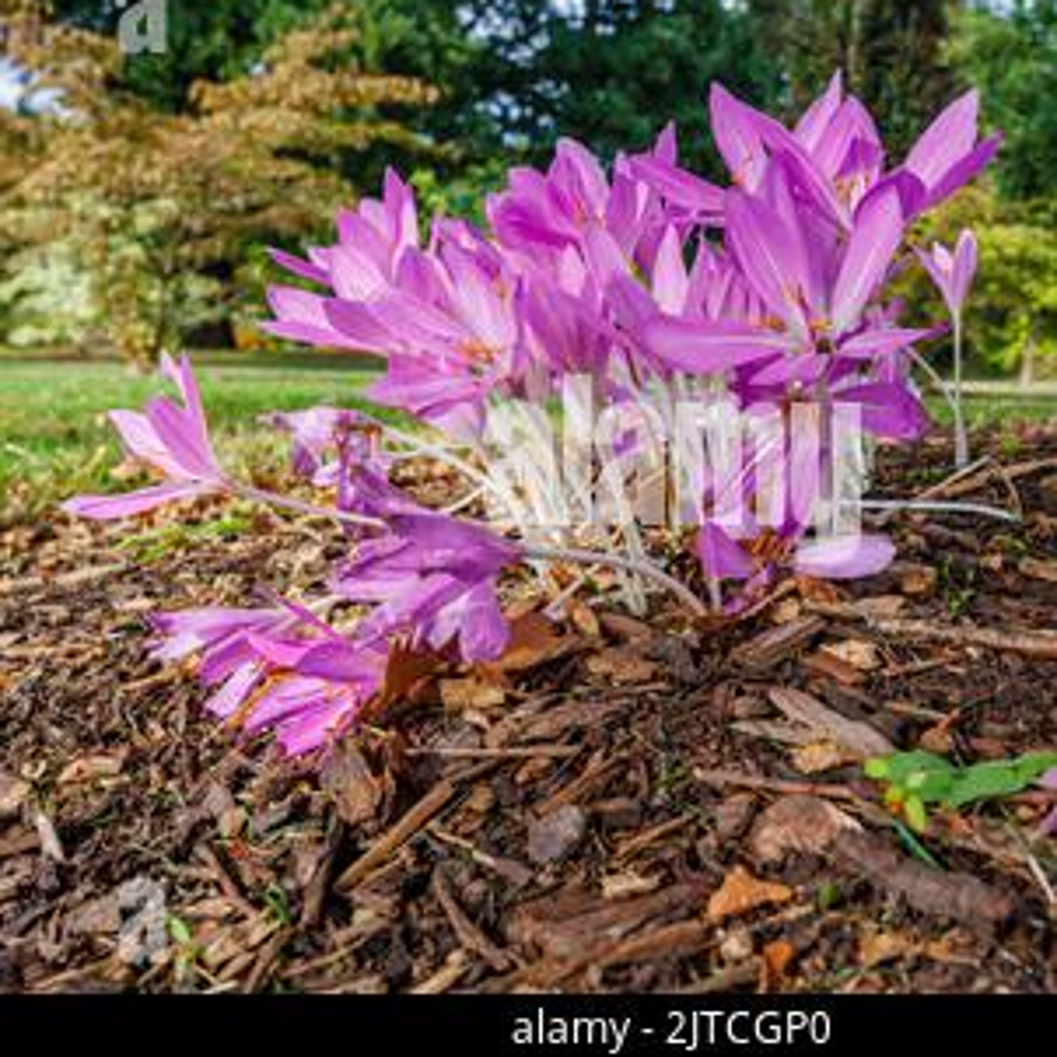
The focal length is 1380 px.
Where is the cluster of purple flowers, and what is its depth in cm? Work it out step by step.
Pixel: (547, 327)
Edges: (162, 621), (995, 138)
Apparent size = √((995 − 162)² + (621 − 138)²) = 963 px
True size ≈ 31.9 cm
Distance = focal length × true size ÷ apparent size = 1380 × 31.9 ÷ 963 = 45.7 cm
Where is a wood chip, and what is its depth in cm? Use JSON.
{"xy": [1013, 642], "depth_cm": 49.9}
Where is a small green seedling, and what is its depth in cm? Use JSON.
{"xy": [950, 782], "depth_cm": 41.7}
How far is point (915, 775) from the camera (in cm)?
41.7
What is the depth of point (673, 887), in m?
0.417
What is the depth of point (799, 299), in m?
0.424
